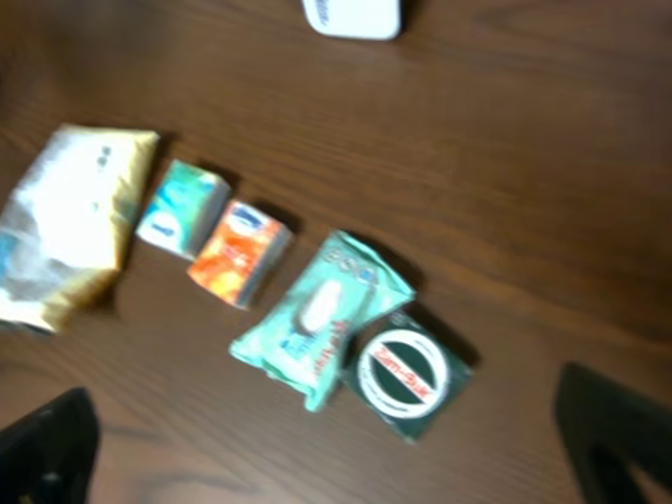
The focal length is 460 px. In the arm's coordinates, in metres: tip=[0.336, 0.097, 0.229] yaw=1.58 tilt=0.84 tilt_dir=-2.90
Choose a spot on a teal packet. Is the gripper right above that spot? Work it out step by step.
Teal packet: at (350, 289)
Where the gripper would land: (399, 425)
Gap right in the image ≈ -0.027 m
Gap up in the image ≈ 0.089 m
Image right, in the arm's axes = (cos(yaw), sin(yaw)) = (cos(1.58), sin(1.58)) = (-0.009, 1.000)
Image up, in the arm's axes = (-sin(yaw), cos(yaw)) = (-1.000, -0.009)
Move = gap right × image right + gap up × image up = -0.027 × (-0.009, 1.000) + 0.089 × (-1.000, -0.009) = (-0.089, -0.028) m
New position = tip + move = (0.336, 0.097) + (-0.089, -0.028) = (0.247, 0.069) m
Distance to move = √((-0.089)² + (-0.028)²) = 0.093 m
Lined up (within 0.02 m)? 0.093 ≥ 0.02, so no
